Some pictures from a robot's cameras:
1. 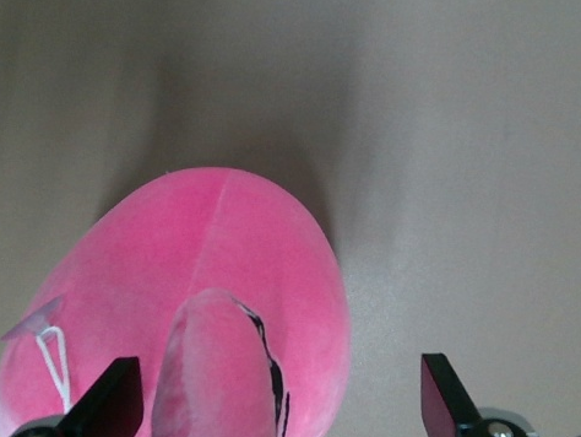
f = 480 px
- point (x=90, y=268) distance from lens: 18.6 centimeters.
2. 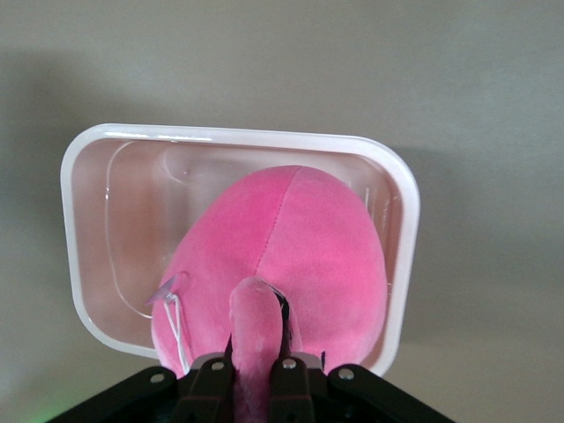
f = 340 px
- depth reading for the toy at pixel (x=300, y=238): 18.3 centimeters.
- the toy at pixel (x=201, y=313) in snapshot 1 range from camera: 13.0 centimeters.
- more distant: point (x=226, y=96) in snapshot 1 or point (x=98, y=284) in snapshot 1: Point (x=226, y=96) in snapshot 1.
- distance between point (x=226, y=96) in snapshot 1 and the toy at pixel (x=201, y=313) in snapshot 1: 19.1 centimeters.
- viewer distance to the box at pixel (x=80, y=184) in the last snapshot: 33.6 centimeters.
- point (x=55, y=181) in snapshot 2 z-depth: 49.5 centimeters.
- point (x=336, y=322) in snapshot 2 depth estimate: 16.9 centimeters.
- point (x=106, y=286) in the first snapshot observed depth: 17.7 centimeters.
